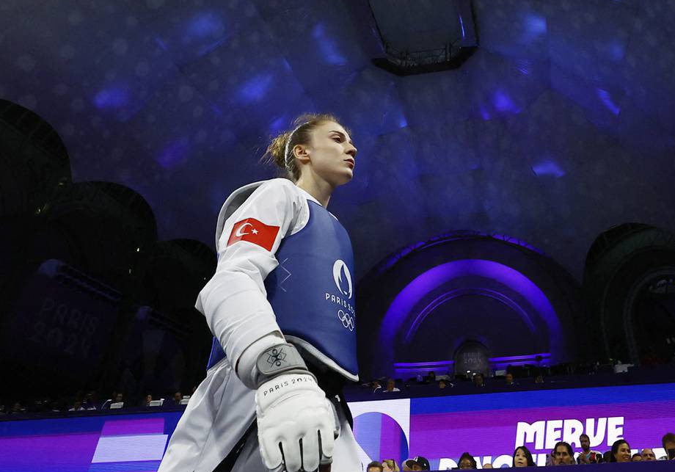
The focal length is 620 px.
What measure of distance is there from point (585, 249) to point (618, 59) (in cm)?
704

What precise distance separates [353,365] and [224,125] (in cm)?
1561

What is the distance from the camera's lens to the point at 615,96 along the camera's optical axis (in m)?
14.8

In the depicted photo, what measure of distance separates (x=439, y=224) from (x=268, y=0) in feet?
31.7

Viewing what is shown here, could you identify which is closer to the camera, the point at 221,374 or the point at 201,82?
the point at 221,374

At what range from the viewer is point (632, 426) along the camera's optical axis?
10915 millimetres

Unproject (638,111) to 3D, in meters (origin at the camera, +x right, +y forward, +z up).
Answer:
(7.57, 14.65, 3.11)

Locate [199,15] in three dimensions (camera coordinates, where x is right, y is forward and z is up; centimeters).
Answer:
(-317, 1407, 515)

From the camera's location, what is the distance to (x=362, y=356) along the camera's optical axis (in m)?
20.7

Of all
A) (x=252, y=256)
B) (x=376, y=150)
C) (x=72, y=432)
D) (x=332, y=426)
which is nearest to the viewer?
(x=332, y=426)

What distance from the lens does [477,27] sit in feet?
51.1

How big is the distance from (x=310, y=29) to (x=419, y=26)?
2959 mm

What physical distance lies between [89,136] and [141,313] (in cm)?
651

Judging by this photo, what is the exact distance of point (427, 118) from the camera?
17.9m

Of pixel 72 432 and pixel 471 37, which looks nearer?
pixel 72 432

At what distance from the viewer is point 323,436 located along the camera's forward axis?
1.27 meters

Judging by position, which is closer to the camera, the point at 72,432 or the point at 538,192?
the point at 72,432

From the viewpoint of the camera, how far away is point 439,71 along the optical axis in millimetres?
16704

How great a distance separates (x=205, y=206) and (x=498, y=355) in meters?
10.0

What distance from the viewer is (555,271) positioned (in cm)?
1980

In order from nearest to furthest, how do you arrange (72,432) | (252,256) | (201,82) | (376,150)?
1. (252,256)
2. (72,432)
3. (201,82)
4. (376,150)

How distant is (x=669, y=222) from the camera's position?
54.4 feet

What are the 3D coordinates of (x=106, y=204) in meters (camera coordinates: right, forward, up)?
(-6.70, 18.94, 1.05)
